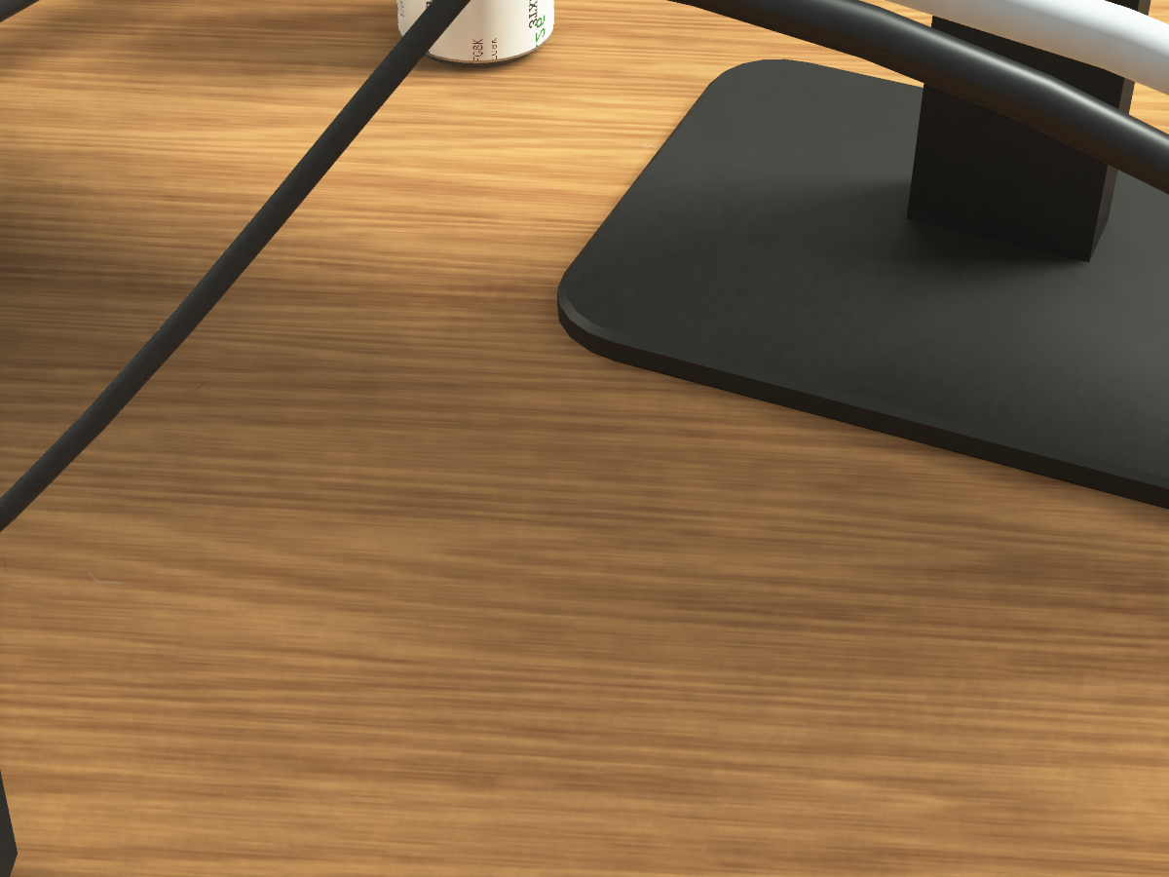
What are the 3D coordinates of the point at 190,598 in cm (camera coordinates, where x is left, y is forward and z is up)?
(9.6, 54.6, -3.9)

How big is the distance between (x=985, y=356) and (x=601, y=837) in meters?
0.196

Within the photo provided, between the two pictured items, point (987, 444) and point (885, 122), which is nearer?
point (987, 444)

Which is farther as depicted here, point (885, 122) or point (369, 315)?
point (885, 122)

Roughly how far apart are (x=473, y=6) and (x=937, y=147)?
0.172 meters

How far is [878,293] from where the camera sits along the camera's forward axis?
635 millimetres

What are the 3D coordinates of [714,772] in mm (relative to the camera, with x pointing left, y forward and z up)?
(-29, 505, -75)

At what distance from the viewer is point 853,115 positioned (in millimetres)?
712

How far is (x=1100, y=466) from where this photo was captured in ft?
1.898

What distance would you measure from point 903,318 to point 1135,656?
0.431 feet

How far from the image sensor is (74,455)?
13.99 inches

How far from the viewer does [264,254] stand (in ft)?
2.174

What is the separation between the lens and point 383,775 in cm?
50.2

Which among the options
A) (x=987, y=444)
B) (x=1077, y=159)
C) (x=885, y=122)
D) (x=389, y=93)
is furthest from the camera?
(x=885, y=122)

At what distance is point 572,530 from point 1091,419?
0.142 metres

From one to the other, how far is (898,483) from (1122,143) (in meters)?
0.271

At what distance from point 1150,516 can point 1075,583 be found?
35 mm

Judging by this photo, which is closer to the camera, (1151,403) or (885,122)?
(1151,403)

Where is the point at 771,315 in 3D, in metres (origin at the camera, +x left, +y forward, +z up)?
(-0.052, 0.626, 0.034)

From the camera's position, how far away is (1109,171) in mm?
636

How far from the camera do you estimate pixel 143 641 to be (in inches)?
21.03

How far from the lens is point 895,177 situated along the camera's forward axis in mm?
684

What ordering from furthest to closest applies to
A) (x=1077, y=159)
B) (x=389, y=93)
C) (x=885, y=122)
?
(x=885, y=122)
(x=1077, y=159)
(x=389, y=93)
